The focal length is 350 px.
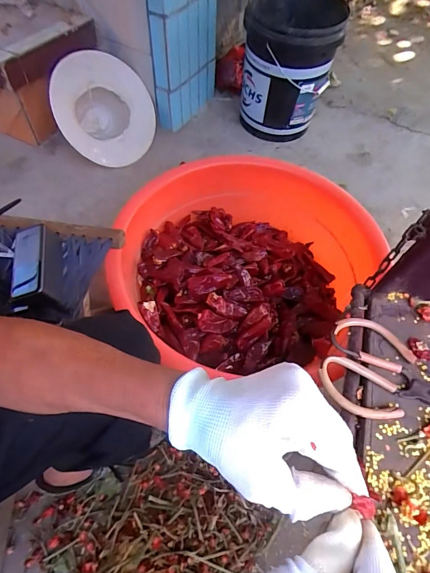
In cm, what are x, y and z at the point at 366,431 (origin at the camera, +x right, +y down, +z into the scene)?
(15.4, 14.7, 35.4)

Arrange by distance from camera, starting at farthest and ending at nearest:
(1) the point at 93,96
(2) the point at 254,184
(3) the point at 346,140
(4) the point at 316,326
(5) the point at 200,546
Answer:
(3) the point at 346,140
(1) the point at 93,96
(2) the point at 254,184
(4) the point at 316,326
(5) the point at 200,546

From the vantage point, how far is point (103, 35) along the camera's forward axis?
3.701ft

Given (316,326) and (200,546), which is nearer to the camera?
(200,546)

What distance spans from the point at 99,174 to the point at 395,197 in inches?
40.52

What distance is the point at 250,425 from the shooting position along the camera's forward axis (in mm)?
214

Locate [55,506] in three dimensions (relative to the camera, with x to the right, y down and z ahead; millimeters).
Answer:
(-295, 407, 646)

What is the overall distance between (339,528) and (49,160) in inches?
49.93

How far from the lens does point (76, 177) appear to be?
3.698 feet

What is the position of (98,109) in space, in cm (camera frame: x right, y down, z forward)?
(-38.5, -58.5, 115.4)

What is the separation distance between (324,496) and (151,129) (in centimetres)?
124.1

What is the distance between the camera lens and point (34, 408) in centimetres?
30.8

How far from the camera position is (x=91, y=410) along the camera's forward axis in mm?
284

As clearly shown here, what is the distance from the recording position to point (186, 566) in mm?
595

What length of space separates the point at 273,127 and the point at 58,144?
0.73 m

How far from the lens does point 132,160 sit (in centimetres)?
116.4

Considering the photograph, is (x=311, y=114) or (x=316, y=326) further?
(x=311, y=114)

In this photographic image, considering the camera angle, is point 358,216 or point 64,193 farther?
point 64,193

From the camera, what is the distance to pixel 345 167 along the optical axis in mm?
1221

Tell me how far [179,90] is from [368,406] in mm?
1171

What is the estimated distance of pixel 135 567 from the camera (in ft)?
1.95

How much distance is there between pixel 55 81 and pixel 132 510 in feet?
3.64

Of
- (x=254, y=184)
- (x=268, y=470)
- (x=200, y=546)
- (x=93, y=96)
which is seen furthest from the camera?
(x=93, y=96)
